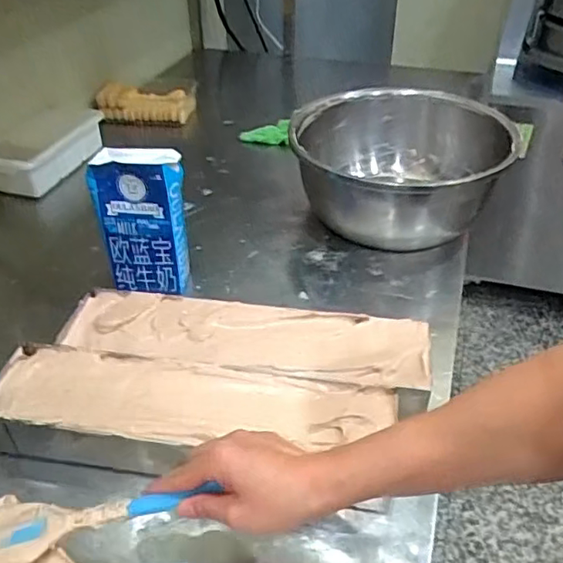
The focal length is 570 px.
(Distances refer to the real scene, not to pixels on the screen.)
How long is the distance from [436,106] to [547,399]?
0.71m

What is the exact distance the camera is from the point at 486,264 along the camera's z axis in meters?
1.85

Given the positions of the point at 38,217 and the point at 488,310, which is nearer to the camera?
the point at 38,217

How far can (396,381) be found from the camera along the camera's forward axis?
22.87 inches

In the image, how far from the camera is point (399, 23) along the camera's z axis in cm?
187.6

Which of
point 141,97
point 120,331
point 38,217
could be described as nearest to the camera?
point 120,331

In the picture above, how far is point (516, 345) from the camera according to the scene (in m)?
1.82

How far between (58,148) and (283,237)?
46.2 centimetres

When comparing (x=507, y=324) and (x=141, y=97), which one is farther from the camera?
(x=507, y=324)

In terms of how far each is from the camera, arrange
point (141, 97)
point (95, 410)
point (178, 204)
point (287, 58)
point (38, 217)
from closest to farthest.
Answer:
point (95, 410) → point (178, 204) → point (38, 217) → point (141, 97) → point (287, 58)

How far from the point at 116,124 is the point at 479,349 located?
127.4 cm

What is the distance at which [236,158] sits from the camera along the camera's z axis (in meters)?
1.10

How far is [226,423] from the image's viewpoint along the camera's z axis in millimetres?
538

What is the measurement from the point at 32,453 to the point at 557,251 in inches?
67.88

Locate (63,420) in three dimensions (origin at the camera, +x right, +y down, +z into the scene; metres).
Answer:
(-0.209, 0.133, 0.545)

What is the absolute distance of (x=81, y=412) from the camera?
1.808ft

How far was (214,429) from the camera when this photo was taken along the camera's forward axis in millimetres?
530

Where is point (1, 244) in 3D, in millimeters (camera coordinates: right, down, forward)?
(-485, -64, 987)

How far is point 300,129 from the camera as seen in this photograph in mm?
904

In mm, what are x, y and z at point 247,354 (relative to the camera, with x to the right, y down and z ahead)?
(-36, 77, 605)

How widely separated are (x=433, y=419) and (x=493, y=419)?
39 mm

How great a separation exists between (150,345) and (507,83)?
4.513ft

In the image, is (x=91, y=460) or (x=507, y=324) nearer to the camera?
(x=91, y=460)
